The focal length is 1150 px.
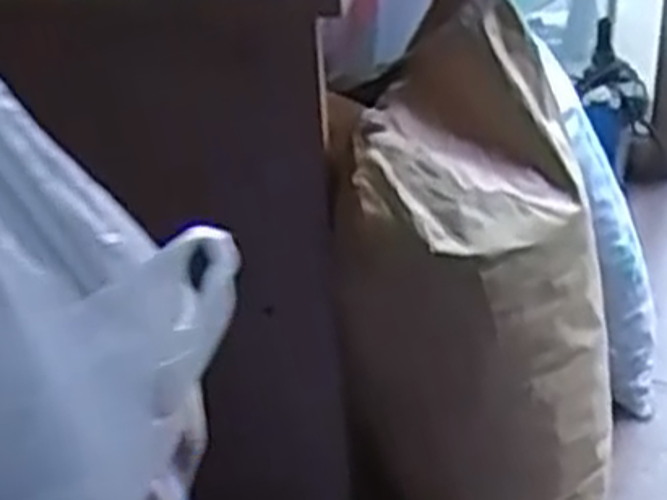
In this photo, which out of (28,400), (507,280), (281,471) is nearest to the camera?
(28,400)

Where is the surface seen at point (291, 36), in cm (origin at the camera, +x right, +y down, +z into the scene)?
(-3.7, -18.4, 100.6)

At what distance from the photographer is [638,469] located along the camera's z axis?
151.1 centimetres

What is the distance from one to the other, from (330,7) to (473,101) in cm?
30.6

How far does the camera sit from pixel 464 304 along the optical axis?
1.150m

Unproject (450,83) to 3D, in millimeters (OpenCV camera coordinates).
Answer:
(121, -172, 1211)

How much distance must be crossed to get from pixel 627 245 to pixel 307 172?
61.8 cm

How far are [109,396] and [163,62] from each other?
0.585m

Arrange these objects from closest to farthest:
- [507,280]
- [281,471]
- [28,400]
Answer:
[28,400] → [507,280] → [281,471]

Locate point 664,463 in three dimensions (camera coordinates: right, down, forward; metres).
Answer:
(0.439, 0.284, 1.529)

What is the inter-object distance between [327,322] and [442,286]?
13.7cm

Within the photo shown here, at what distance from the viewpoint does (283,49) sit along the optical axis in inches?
39.97

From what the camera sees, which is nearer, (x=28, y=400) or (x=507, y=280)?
(x=28, y=400)

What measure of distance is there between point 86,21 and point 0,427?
0.585 meters

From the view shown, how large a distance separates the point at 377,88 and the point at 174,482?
0.661 m

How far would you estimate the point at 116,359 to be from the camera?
1.744 feet

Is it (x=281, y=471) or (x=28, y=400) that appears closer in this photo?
(x=28, y=400)

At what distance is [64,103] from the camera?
1090 millimetres

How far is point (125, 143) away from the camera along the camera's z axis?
3.641 ft

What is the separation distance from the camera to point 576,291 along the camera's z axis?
122.8 cm

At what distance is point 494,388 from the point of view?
1.205 metres

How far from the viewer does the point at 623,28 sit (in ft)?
7.631
